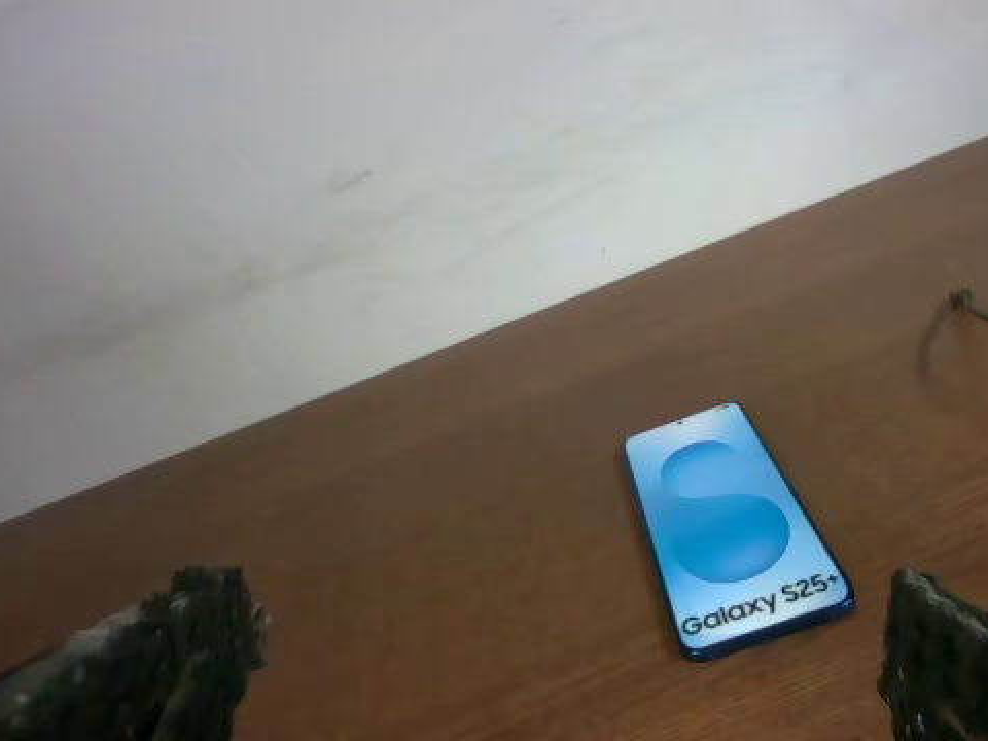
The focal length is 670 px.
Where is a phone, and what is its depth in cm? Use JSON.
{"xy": [756, 585], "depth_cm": 29.0}
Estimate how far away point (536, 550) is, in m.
0.363
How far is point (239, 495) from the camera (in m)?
0.519
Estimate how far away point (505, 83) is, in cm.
54.3
